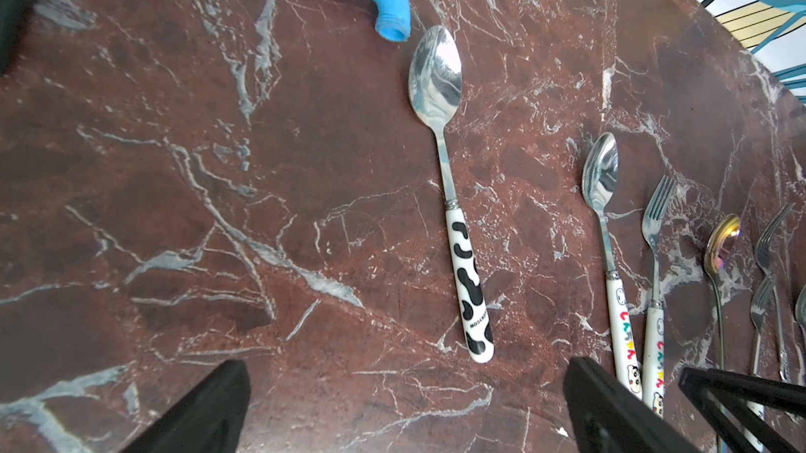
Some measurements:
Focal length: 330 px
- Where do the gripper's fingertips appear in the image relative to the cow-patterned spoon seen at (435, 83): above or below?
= below
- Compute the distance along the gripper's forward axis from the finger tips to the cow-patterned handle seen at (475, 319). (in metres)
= 0.073
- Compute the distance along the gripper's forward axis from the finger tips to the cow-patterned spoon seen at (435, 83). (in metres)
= 0.133
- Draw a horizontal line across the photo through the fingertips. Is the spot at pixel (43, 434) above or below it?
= below
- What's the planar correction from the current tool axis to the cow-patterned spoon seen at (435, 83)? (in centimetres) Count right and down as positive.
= (+1.7, -4.9)
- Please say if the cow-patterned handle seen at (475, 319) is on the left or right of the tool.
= right
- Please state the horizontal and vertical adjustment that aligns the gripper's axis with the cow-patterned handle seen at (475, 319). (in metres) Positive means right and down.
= (+0.039, +0.061)
